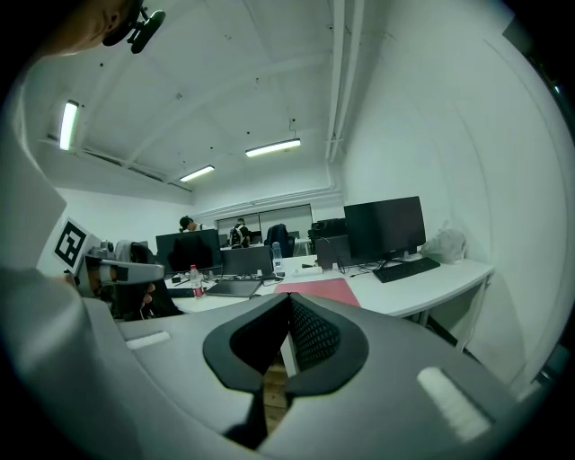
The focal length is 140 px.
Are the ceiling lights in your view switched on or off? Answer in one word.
On
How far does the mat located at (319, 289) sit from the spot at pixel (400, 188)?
144.1 cm
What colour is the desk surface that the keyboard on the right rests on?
The desk surface is white.
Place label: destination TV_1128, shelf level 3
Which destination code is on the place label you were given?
The destination code is TV_1128.
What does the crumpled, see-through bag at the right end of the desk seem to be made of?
Thin clear plastic
